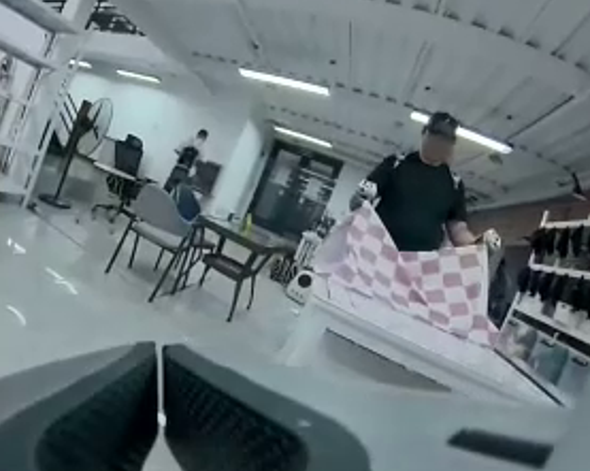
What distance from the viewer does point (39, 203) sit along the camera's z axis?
2.771 meters

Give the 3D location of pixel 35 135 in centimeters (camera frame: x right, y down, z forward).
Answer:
(-267.1, -104.4, 249.5)

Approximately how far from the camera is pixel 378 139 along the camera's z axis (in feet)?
16.393

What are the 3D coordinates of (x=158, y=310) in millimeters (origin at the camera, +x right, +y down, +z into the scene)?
(-892, 539, 2058)

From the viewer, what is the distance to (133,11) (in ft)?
10.116

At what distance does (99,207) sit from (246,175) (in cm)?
228.6

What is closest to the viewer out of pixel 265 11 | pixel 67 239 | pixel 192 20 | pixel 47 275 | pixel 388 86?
pixel 47 275

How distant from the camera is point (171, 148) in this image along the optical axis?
4.443 metres

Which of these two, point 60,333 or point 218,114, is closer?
point 60,333

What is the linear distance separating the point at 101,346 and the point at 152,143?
3.829m

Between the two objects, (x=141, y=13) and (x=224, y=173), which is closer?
(x=141, y=13)

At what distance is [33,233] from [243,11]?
3.142 metres

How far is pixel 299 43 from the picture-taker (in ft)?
12.030

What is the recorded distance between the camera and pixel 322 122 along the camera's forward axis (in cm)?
492.4

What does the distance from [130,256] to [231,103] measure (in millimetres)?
2936

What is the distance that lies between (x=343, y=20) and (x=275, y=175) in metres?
2.636

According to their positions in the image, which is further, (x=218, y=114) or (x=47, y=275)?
(x=218, y=114)

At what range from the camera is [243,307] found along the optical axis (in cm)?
295.9

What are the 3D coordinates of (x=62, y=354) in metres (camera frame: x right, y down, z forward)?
(-0.951, 0.574, 1.126)

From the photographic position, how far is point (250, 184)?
16.223 ft

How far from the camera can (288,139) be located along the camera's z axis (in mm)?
4973

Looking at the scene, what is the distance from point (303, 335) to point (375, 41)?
3349 millimetres

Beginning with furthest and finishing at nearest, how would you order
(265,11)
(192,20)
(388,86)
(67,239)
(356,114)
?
(356,114), (388,86), (192,20), (265,11), (67,239)
